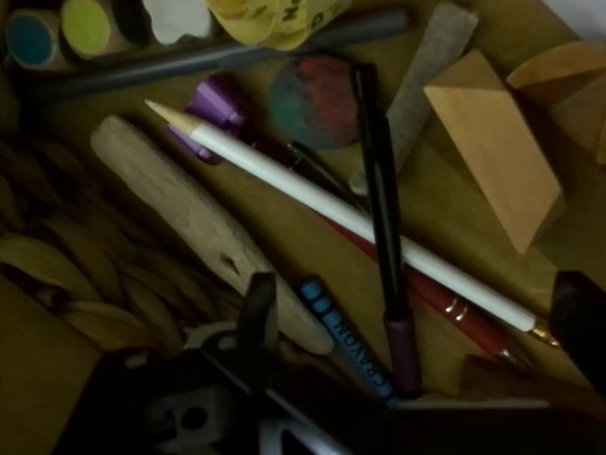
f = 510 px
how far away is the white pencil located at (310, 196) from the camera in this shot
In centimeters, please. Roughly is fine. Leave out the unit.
19

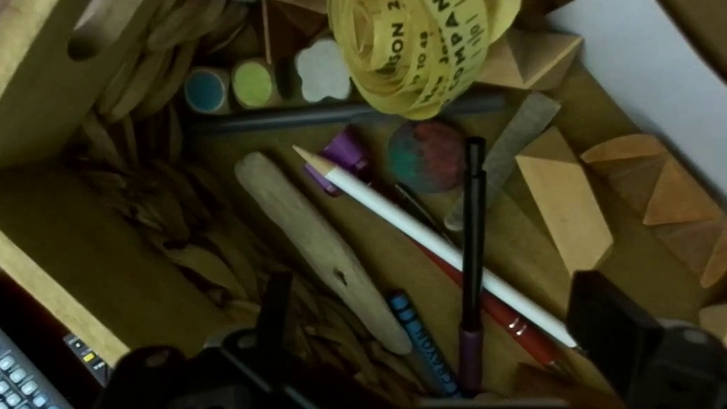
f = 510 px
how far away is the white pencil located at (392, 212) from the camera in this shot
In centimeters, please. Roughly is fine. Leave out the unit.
23

